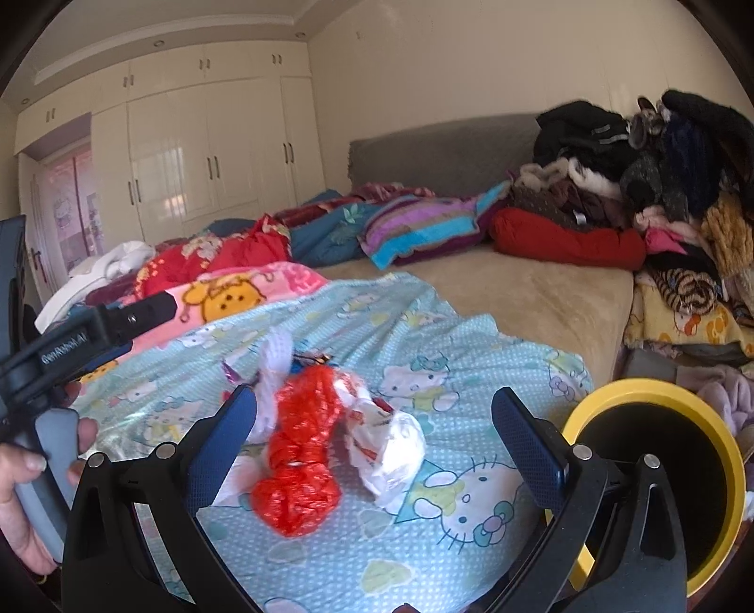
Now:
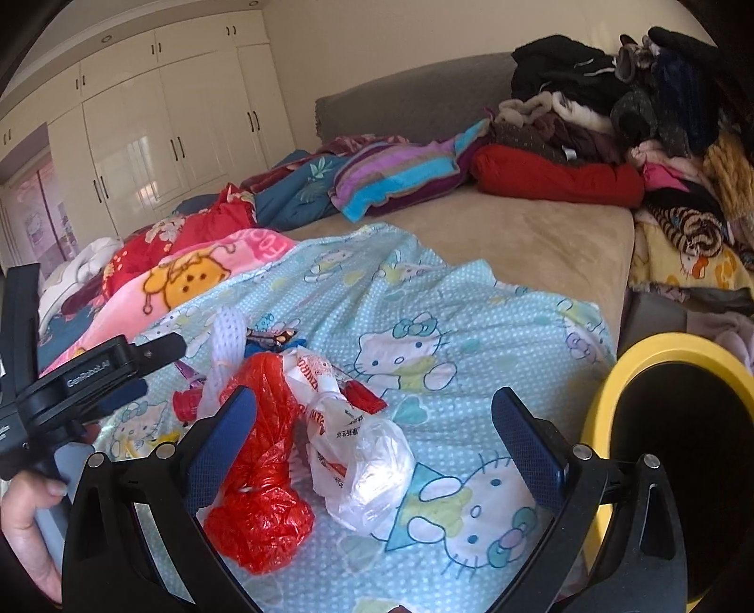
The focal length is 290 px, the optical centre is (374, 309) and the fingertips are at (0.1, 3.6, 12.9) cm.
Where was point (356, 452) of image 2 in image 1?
[386, 437]
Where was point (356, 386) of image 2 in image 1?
[381, 402]
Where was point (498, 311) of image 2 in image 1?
[496, 356]
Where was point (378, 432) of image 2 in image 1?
[404, 422]
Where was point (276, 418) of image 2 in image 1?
[324, 412]
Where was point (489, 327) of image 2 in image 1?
[488, 367]
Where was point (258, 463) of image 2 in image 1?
[306, 444]
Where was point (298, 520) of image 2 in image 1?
[332, 490]
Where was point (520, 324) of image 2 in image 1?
[513, 367]
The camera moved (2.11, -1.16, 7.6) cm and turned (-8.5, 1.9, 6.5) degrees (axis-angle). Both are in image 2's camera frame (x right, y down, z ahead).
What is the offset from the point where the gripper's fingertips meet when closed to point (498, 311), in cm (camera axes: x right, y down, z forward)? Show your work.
Same point in image 1: (496, 356)
Lens distortion: too large to triangulate
Depth: about 27.8 cm
Right of the camera: about 12.7 cm
Down from the camera: about 0.2 cm
From the fingertips = (right, down, depth) - fingertips = (12.7, 0.2, 27.8) - (0.1, 3.6, 12.9) = (12.6, -3.4, 14.9) cm
Would closing now pinch that exact spot? no
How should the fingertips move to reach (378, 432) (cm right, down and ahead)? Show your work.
Same point in image 1: (404, 422)
Lens distortion: small
Corrected for the turn = (404, 422) rotated by (8.5, -1.9, -6.5) degrees = (403, 371)
Disparity in y = 371 - 432 = -61 px
Pixels from centre = 371 - 309 = 62 px
Depth = (focal length * move down - pixels from centre * move ahead) / disparity = (290 * (-1.16) - 62 * 7.6) / (-61) = (-336.4 - 471.2) / (-61) = -807.6 / (-61) = 13.2 cm
Right of the camera: about 0.2 cm
Down from the camera: about 6.0 cm
From the fingertips = (right, down, depth) - fingertips = (0.2, 6.0, 13.2) - (0.1, 3.6, 12.9) = (0.1, 2.4, 0.3) cm
Would closing now pinch that exact spot? no
